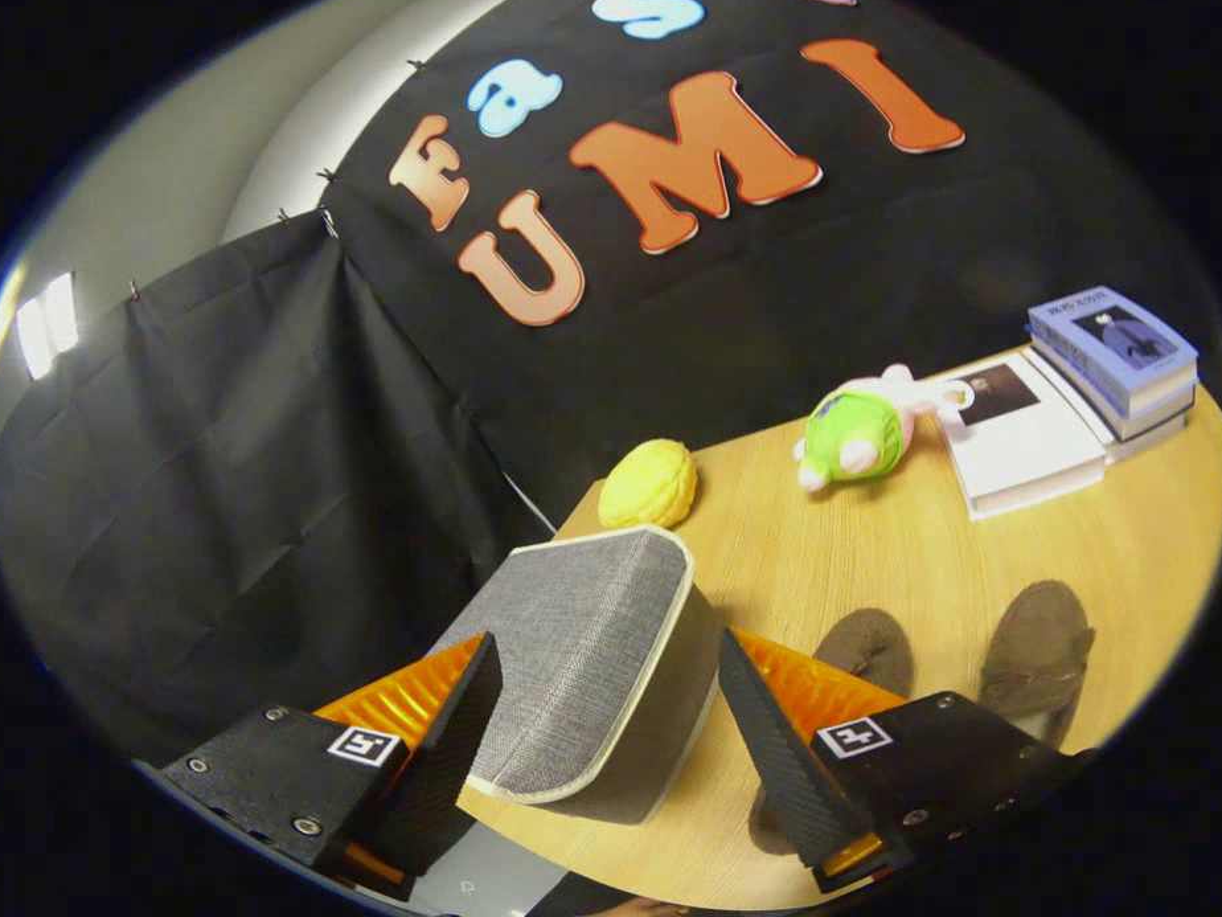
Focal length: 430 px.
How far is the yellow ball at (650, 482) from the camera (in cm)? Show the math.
True size ≈ 13.7 cm
Opposite edges: (604, 484), (696, 482)
Size in pixels = √((696 − 604)² + (484 − 482)²) = 92 px
Depth = focal length × true size / size in pixels = 430 × 13.7 / 92 = 64.0 cm
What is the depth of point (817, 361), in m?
0.676
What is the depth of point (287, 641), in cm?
72.7
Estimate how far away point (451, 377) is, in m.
1.163
